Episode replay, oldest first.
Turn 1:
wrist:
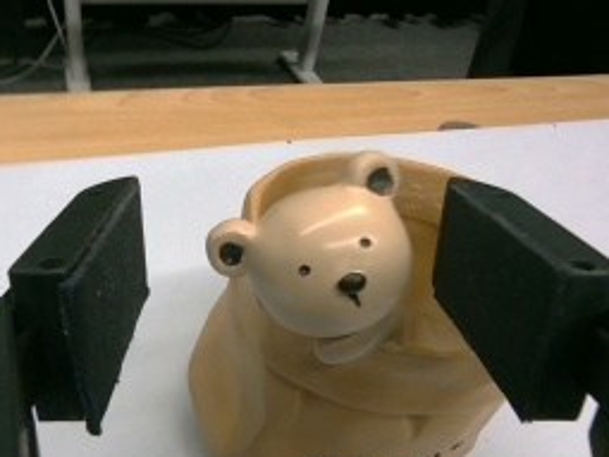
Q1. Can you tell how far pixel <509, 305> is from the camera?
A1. 8.4 centimetres

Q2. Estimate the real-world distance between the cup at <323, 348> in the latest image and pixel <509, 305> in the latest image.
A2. 3.0 centimetres

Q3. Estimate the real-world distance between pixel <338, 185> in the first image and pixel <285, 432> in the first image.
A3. 6.5 centimetres

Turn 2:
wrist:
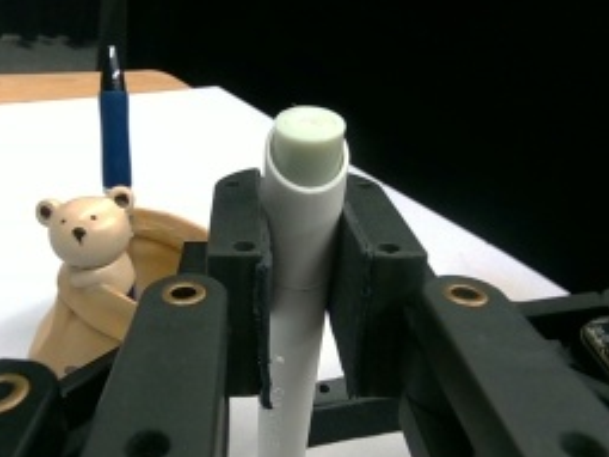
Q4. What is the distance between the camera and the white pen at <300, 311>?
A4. 10.2 centimetres

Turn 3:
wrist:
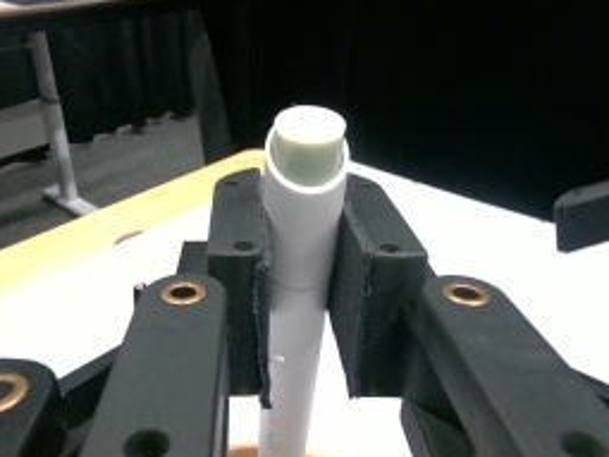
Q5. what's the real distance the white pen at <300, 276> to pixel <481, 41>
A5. 86.2 centimetres

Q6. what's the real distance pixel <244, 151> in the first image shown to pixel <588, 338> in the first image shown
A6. 21.7 centimetres

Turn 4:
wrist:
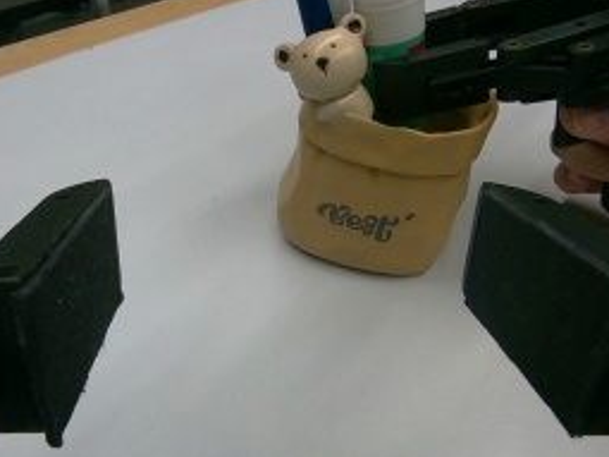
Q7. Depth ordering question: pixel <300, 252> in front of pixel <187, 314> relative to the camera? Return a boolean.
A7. False

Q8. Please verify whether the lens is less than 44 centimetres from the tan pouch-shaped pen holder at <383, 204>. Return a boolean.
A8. True

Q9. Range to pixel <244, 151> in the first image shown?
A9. 27.3 centimetres

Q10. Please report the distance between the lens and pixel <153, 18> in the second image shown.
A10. 134.0 centimetres

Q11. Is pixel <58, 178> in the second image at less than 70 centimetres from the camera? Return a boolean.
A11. True

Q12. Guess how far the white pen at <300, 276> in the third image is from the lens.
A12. 9.9 centimetres

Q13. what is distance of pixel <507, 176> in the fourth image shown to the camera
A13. 31.3 centimetres

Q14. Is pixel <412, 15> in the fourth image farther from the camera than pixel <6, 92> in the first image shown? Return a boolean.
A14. False

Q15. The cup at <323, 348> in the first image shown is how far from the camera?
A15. 8.8 centimetres

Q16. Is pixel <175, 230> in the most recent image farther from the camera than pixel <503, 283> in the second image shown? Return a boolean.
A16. False

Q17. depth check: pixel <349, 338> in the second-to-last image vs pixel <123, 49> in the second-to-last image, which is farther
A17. Pixel <123, 49> in the second-to-last image

